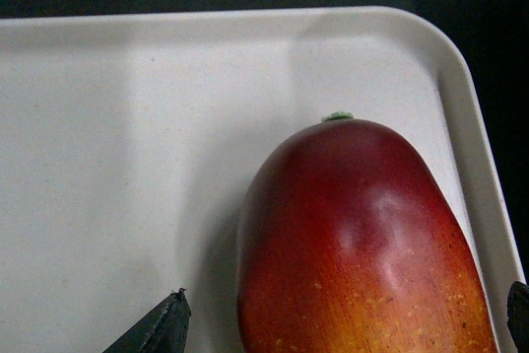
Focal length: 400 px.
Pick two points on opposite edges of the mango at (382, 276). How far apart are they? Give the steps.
Actual size ≈ 5.3 cm
Edge pixels: (238, 276), (479, 276)
Apparent size = 479 − 238 = 241 px
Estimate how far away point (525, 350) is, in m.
0.086
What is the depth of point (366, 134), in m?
0.095
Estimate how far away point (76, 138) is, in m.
0.135
